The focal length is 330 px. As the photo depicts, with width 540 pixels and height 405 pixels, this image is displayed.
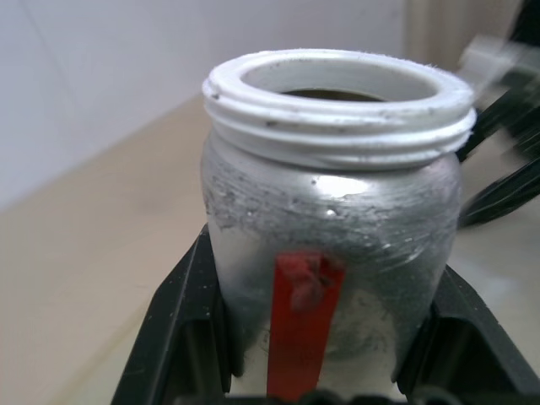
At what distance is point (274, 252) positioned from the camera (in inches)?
2.14

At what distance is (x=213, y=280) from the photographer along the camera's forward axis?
65mm

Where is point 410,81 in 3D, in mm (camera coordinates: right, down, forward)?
(27, -23, 63)

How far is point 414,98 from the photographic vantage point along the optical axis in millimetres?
63

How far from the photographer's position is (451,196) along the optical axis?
57mm

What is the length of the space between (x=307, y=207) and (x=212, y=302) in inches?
1.01

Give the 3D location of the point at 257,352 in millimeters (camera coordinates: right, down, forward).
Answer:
(-2, 28, 63)

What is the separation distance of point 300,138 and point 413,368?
0.174 feet

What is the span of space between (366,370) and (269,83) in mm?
58

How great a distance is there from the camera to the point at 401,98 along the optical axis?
0.07 meters

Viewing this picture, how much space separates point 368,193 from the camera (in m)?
0.05

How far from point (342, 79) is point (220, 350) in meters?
0.06

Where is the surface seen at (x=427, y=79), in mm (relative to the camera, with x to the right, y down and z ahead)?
(29, -23, 61)

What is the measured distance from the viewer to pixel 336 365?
0.201 feet

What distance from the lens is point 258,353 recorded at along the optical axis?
0.06 m

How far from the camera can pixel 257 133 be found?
0.05 m

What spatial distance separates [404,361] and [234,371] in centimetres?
3.5

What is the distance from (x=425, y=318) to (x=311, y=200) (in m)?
0.03
